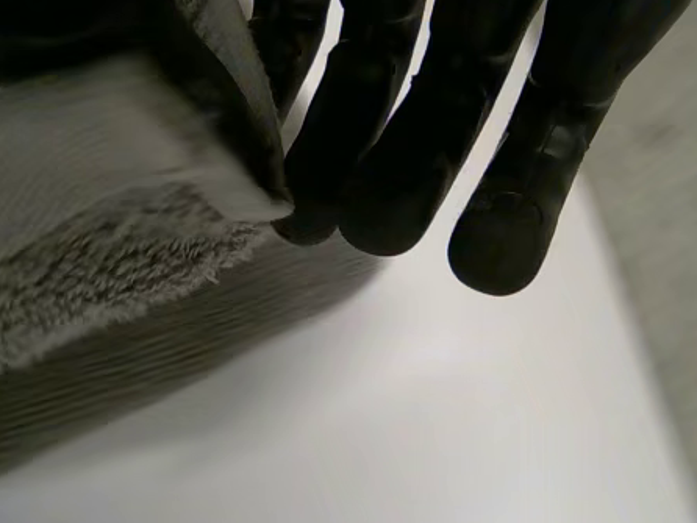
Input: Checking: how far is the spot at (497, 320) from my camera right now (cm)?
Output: 43.8
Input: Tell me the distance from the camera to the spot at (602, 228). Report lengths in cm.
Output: 57.8
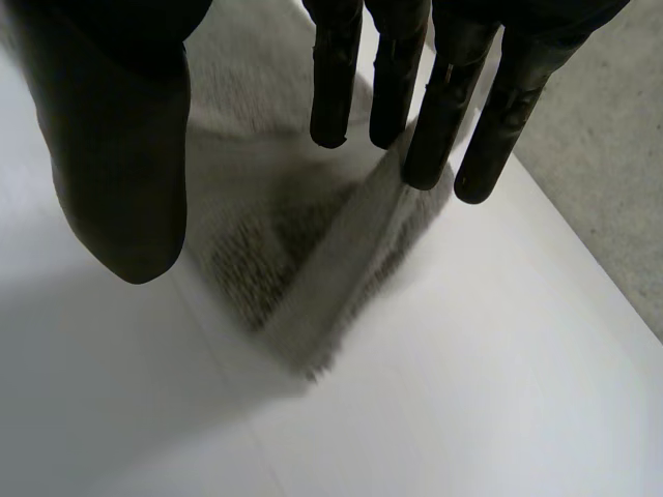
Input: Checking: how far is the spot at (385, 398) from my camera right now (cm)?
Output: 23.8
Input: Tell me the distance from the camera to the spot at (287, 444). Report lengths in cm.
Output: 20.3
